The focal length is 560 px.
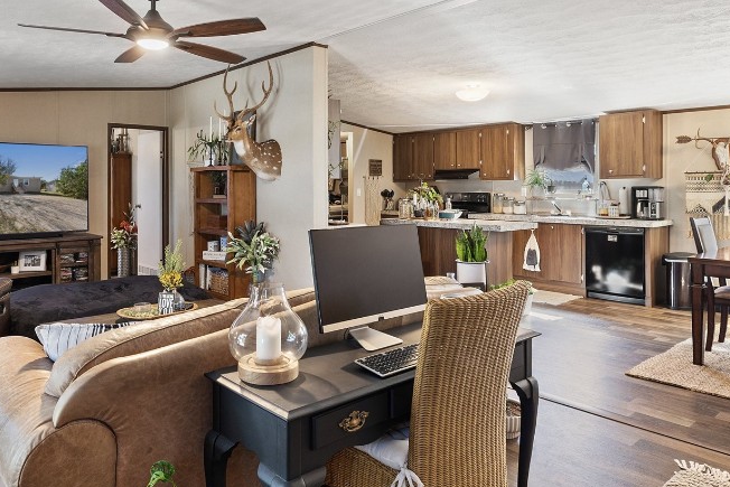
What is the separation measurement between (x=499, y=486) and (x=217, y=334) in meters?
1.09

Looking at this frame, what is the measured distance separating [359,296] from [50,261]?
501cm

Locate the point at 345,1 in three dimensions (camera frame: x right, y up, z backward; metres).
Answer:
(-0.14, 1.56, -3.46)

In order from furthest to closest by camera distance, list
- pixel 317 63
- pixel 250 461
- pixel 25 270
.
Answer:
pixel 25 270 > pixel 317 63 > pixel 250 461

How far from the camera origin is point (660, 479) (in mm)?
2920

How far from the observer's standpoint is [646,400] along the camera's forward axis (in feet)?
12.9

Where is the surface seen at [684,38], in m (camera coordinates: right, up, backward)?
(2.31, 1.53, -4.32)

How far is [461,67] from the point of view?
205 inches

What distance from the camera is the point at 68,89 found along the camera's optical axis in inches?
234

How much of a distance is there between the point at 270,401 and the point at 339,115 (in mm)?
4908

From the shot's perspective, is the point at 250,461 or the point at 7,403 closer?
the point at 7,403

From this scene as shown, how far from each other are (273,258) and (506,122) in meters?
4.33

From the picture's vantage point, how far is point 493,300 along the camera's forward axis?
1737 millimetres

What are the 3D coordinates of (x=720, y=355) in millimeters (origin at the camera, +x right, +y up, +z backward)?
(2775, -855, -4938)

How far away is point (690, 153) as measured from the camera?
22.8ft

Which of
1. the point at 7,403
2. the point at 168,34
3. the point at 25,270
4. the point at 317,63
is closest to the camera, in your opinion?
the point at 7,403

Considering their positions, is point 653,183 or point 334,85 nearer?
point 334,85

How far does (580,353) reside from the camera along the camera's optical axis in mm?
4935

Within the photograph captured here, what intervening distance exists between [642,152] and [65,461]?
273 inches

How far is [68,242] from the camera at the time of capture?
19.0 feet

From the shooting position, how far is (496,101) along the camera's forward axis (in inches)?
263

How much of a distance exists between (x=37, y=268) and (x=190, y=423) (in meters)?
4.84

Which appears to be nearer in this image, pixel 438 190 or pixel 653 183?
pixel 653 183
